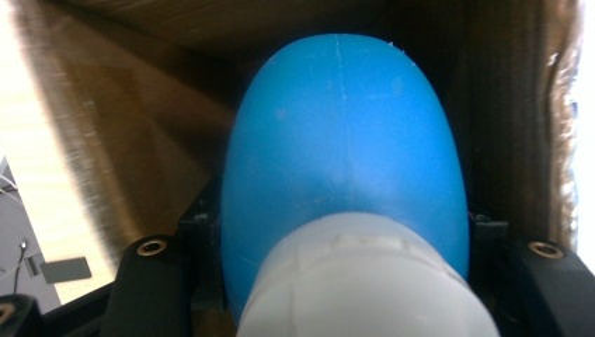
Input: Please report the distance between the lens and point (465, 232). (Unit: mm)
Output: 78 millimetres
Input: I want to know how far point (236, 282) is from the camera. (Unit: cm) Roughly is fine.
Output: 8 centimetres
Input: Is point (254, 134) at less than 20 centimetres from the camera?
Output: Yep
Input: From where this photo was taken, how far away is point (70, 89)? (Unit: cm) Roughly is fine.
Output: 7 centimetres
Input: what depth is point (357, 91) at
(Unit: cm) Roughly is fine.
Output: 8 centimetres
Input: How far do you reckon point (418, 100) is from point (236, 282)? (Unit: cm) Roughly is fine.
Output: 7 centimetres
